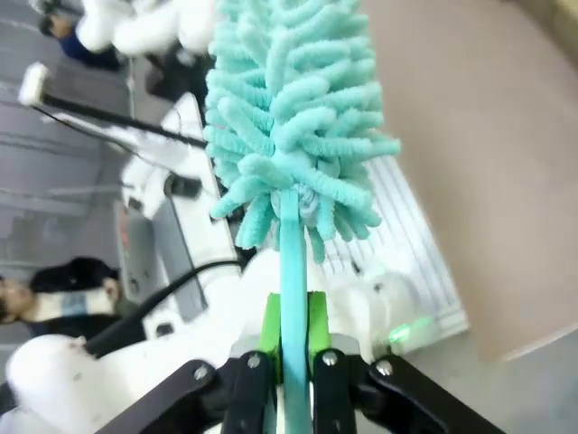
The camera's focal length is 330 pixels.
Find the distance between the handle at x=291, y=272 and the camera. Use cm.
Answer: Approximately 12cm.
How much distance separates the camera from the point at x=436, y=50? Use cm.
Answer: Approximately 55cm.
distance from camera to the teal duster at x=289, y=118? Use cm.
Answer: Approximately 11cm.
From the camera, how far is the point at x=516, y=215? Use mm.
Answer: Approximately 446mm.
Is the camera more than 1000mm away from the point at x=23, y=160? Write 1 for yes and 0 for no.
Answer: 1
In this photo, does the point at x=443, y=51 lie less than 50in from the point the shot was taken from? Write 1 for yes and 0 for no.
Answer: 1
